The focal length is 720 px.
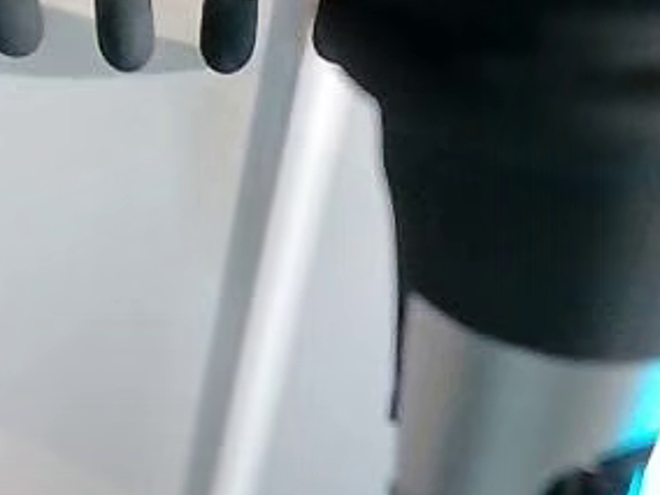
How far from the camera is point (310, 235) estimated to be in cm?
16.4

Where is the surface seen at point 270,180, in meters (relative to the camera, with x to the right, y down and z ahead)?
(-0.014, -0.015, 0.163)

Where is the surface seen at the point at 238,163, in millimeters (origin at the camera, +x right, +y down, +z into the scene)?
(-21, -19, 165)

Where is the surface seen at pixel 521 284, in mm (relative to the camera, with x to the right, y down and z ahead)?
(15, 3, 61)

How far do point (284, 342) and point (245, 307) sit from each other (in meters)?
0.012

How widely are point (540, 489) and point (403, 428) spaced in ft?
0.045

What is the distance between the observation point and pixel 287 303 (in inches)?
6.62

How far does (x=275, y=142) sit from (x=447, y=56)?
108 millimetres

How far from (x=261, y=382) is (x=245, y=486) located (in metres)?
0.030

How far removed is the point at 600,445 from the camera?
0.067 meters

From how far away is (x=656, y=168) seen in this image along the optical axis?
5.5 cm

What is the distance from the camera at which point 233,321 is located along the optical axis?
0.171 metres

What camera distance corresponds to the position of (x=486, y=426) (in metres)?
0.068

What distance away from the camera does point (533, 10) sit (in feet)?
0.171

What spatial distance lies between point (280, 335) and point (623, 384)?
0.112m

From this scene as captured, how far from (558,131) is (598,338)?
1.8 cm

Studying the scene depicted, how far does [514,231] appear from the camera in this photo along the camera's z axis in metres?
0.059

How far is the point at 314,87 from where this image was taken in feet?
0.528
